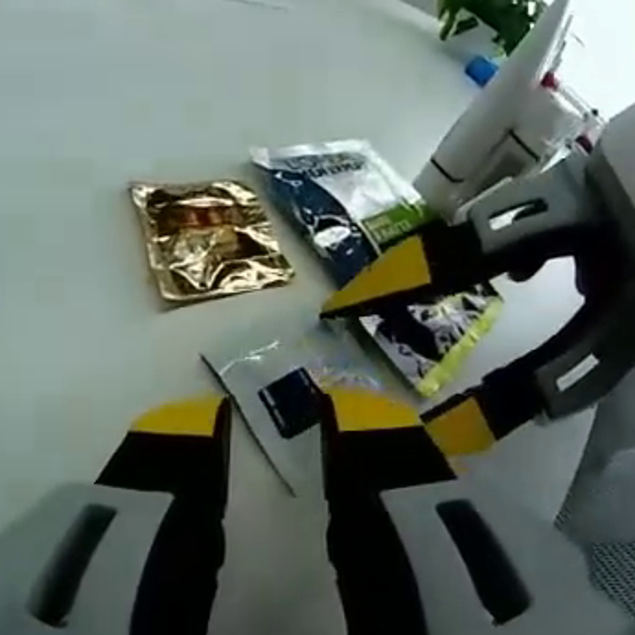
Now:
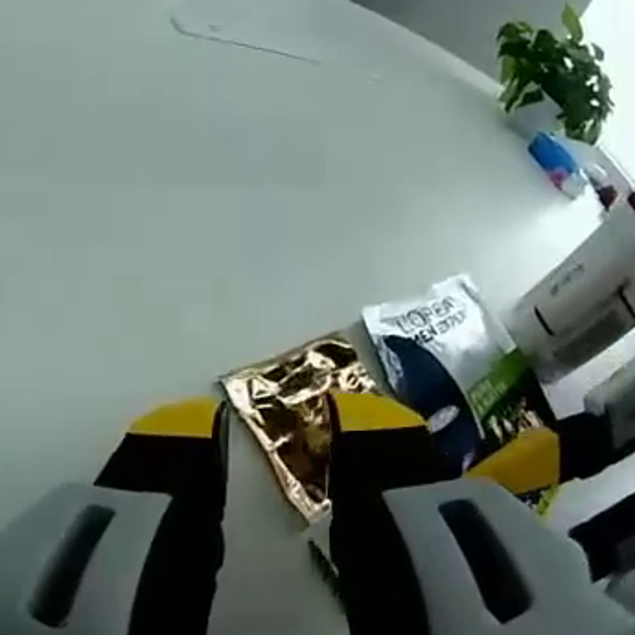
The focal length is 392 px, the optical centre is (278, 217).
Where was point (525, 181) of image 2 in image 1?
[455, 92]
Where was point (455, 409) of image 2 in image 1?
[347, 230]
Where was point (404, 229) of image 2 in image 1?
[303, 107]
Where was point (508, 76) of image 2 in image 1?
[443, 8]
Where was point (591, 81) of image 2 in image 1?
[526, 6]
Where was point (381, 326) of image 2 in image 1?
[269, 163]
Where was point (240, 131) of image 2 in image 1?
[157, 46]
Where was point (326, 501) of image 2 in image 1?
[215, 283]
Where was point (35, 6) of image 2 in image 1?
out of view
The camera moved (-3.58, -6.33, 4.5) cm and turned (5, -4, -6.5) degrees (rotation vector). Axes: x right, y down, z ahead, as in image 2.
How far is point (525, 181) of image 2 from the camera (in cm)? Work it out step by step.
Match in image 1: (455, 92)
Lens distortion: too large to triangulate
Depth by eye ≈ 52.4 cm
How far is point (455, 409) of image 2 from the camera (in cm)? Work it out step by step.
Match in image 1: (347, 230)
Lens distortion: too large to triangulate
Depth by eye ≈ 16.0 cm
